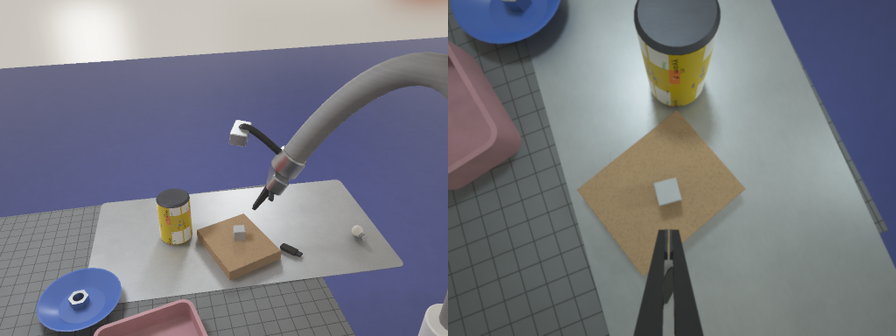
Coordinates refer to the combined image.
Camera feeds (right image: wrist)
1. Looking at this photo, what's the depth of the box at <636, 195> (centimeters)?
23.4
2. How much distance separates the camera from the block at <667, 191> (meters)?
0.210
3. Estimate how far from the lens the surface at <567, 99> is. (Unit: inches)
10.8
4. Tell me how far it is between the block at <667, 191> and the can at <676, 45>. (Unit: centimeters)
13.2
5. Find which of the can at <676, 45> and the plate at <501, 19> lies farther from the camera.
plate
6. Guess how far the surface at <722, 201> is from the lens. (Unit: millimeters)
232
